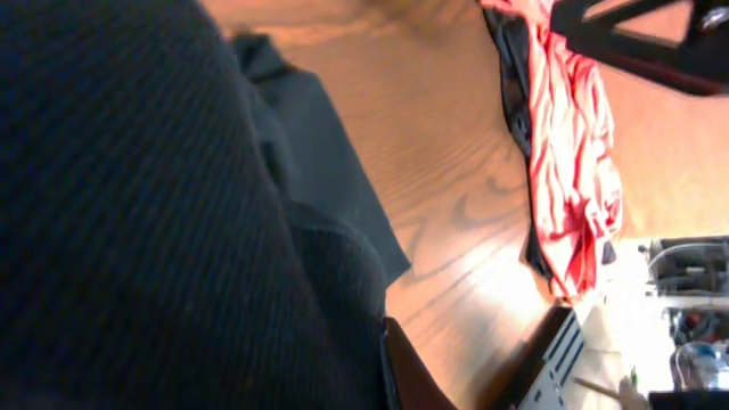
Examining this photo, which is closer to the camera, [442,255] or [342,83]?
[342,83]

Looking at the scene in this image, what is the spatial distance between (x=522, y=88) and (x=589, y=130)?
14.7 centimetres

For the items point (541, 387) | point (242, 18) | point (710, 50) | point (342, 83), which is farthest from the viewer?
point (541, 387)

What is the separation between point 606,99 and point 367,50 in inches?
17.45

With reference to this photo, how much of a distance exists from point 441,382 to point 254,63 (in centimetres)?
31.1

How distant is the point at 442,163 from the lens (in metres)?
0.380

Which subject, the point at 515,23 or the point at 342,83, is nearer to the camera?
the point at 342,83

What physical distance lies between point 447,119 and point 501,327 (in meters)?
0.237

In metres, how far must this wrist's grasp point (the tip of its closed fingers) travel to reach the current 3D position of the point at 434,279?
0.266

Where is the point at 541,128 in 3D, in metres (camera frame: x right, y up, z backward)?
(0.228, 0.101, -0.482)

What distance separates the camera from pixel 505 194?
0.447m

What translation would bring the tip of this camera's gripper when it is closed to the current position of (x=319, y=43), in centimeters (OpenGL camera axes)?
(-3.8, 16.6, -20.7)

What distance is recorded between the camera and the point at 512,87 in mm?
477

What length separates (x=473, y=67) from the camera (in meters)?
0.440

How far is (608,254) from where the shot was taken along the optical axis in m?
0.521

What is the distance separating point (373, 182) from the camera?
0.319 m

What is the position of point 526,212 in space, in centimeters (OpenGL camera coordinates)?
(20.5, -0.9, -47.3)

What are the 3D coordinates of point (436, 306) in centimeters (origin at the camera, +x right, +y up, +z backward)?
(6.6, -9.6, -34.9)

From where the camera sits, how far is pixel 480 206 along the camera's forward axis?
41.2 cm

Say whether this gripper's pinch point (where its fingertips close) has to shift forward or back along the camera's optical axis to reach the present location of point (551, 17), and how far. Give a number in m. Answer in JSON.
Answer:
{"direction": "forward", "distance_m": 0.078}

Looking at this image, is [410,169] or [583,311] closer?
[410,169]

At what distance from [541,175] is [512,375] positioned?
247mm

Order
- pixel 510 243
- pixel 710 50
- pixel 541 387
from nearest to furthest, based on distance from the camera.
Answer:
pixel 710 50 < pixel 541 387 < pixel 510 243

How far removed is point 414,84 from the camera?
0.369 metres

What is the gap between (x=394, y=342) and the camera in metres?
0.076

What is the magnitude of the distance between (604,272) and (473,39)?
0.353 metres

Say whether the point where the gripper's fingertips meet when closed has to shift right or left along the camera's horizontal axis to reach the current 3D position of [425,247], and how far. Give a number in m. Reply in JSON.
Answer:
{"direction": "right", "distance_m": 0.056}
